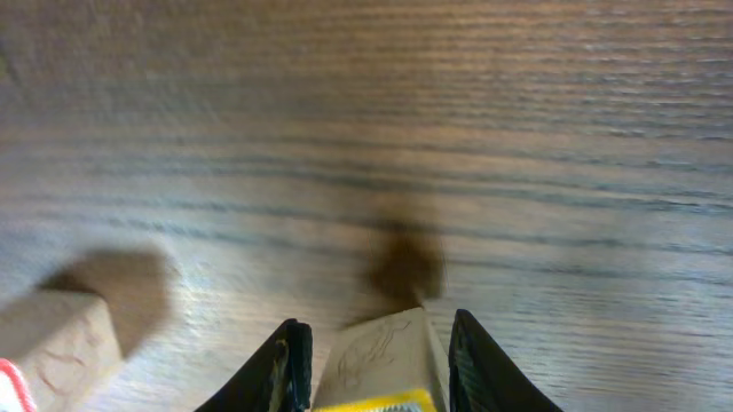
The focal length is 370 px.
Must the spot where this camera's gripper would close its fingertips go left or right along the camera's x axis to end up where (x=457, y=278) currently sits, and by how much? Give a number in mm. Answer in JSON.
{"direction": "right", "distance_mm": 26}

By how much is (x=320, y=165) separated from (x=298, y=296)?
4.2 centimetres

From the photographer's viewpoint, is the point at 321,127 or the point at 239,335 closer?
the point at 321,127

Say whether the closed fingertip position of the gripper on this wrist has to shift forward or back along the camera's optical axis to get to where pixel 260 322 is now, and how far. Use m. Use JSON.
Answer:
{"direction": "forward", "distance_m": 0.024}

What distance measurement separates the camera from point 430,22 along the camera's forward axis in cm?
8.4

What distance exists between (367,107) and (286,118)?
21 mm

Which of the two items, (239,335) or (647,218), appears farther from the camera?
(239,335)

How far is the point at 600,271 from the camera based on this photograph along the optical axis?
9.8cm

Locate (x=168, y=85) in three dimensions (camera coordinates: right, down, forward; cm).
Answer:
(-5.2, -3.2, 9.7)

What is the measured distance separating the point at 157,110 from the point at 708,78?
0.435ft

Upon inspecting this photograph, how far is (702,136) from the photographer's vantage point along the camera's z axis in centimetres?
8.4

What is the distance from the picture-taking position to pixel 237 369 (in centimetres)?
12.7

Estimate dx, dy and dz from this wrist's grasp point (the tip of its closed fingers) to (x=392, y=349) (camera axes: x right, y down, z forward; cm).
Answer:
(0.8, 0.4, 0.3)

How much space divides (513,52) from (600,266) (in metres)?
0.060

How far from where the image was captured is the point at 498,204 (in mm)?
96

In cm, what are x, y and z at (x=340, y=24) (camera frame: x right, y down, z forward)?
(-0.6, -4.3, 8.6)

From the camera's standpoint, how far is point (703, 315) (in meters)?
0.099

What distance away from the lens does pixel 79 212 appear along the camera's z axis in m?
0.114

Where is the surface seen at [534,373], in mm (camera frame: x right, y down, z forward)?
(51, 51, 112)

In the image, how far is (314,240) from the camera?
106 mm

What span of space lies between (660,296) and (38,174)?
182mm

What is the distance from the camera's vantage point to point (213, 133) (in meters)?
0.100

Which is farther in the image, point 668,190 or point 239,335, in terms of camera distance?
point 239,335

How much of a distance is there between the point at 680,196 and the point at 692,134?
1.5cm

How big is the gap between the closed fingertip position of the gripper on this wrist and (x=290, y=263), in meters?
0.031
